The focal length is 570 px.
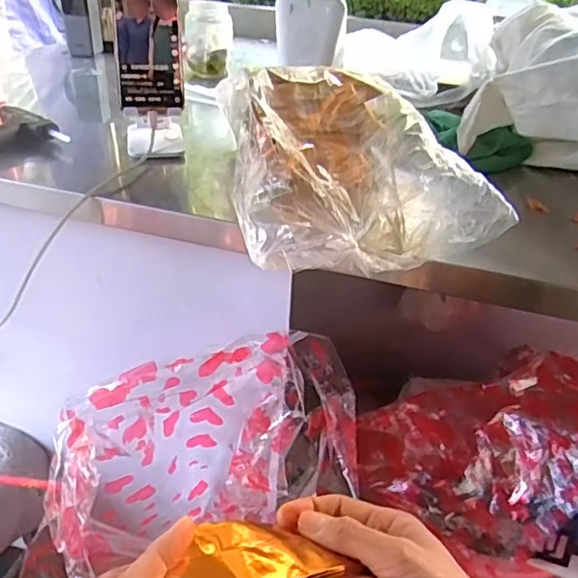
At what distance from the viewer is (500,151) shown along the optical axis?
0.681m

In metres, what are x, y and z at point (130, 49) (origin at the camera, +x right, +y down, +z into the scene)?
(-0.173, -0.262, 0.623)

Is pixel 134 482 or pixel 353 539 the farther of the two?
pixel 134 482

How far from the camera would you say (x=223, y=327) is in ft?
2.026

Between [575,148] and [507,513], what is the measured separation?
1.827ft

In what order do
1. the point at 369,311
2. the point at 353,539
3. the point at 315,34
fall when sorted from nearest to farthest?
the point at 353,539
the point at 315,34
the point at 369,311

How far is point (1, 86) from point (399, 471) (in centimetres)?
148.9

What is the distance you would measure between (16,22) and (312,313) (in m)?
1.204

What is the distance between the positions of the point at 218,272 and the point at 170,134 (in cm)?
19.9

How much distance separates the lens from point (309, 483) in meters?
0.504

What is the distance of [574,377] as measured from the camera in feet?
2.948

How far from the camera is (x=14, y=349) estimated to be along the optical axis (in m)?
0.748

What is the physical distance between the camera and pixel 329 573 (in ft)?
0.957

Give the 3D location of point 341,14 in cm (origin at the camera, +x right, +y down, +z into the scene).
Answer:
(7.9, -41.1, 85.1)

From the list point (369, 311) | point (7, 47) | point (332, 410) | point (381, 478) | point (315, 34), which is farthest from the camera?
point (7, 47)

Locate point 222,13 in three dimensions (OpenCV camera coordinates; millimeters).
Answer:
(-110, -458, 944)

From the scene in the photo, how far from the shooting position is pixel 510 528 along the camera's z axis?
0.874 m

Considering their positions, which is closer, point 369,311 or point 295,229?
point 295,229

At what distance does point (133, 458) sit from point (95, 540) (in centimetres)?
14.6

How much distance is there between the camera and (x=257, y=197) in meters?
0.454

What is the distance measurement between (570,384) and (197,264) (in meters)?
0.650

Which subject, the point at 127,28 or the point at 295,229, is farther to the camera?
the point at 127,28

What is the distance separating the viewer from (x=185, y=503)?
73.9cm
